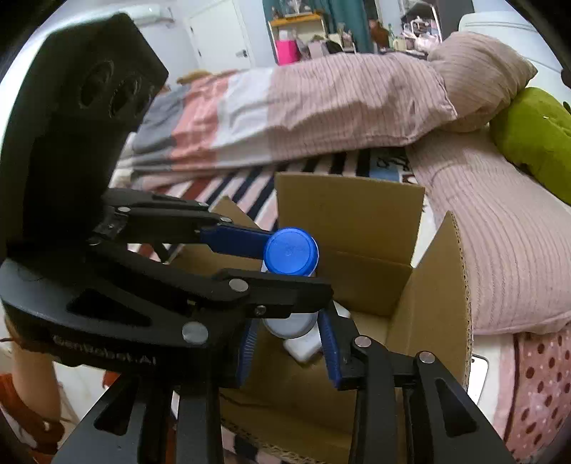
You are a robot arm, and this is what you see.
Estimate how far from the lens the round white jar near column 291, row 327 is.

124 millimetres.

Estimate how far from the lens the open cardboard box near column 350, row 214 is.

177 millimetres.

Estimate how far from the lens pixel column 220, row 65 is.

2349 millimetres.

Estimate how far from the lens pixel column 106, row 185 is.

82 millimetres.

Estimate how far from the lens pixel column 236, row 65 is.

2324 millimetres.

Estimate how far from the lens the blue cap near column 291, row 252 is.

129 millimetres.

